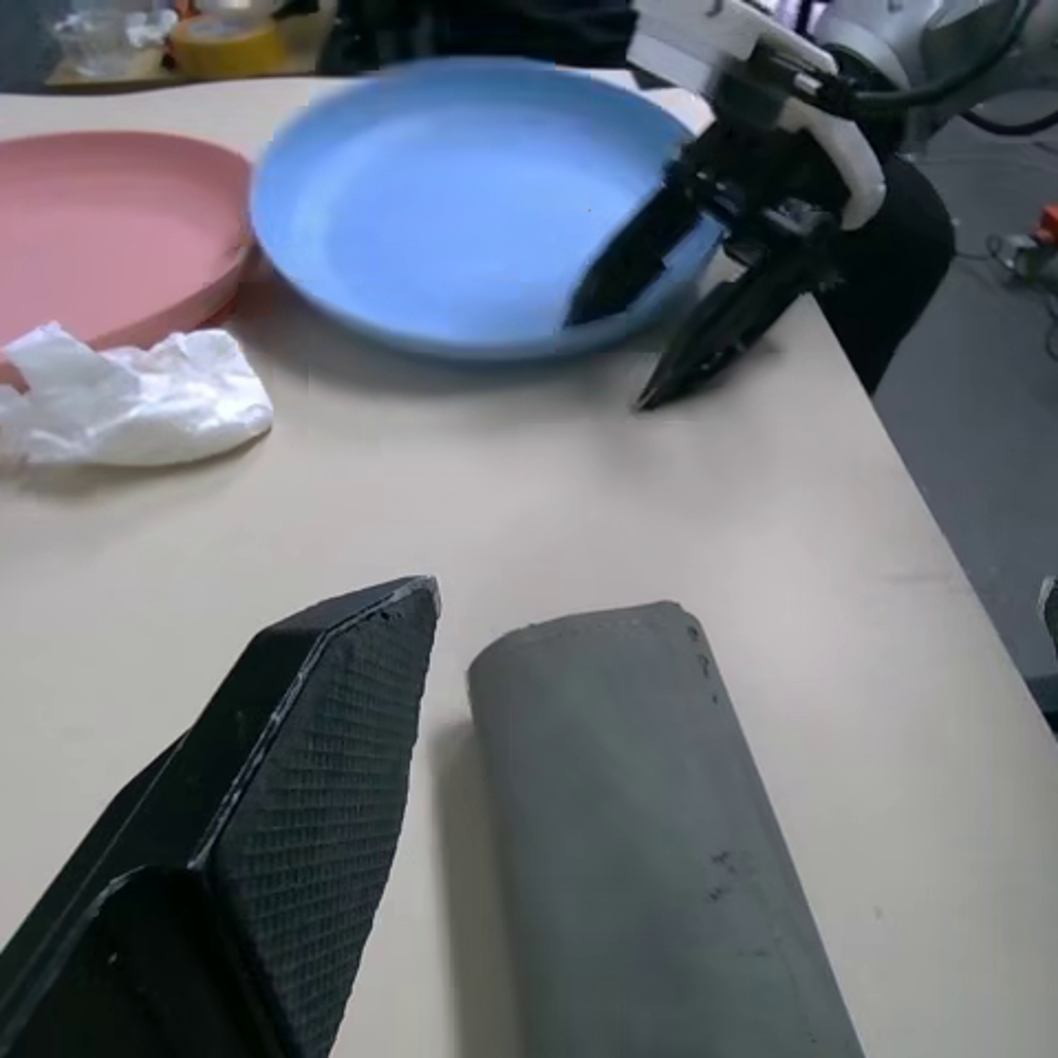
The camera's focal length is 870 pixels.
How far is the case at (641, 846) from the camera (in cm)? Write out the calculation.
Actual size ≈ 5.5 cm
Edge pixels: (504, 868), (778, 826)
Apparent size = √((778 - 504)² + (868 - 826)²) = 277 px
Depth = focal length · actual size / apparent size = 870 · 5.5 / 277 = 17.3 cm
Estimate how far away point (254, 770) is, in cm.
6.1
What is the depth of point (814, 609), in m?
0.249
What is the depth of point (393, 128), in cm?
42.0
